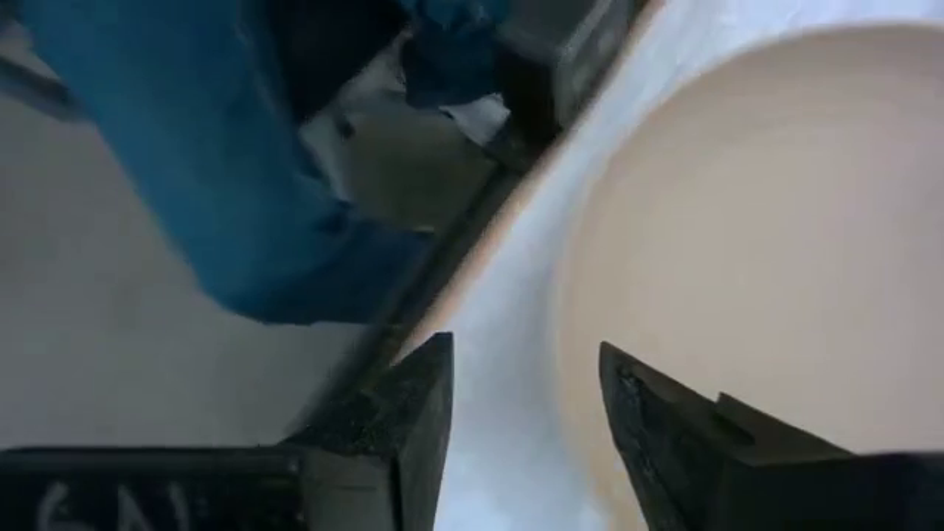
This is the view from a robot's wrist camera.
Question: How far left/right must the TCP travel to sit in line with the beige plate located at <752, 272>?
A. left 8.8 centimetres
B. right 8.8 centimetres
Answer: B

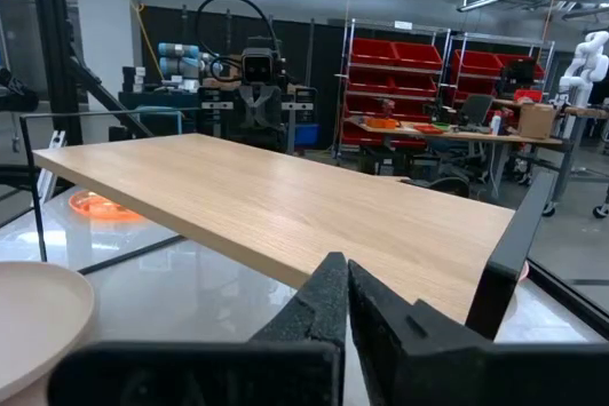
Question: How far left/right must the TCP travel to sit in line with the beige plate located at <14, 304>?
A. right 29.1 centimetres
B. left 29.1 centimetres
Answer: B

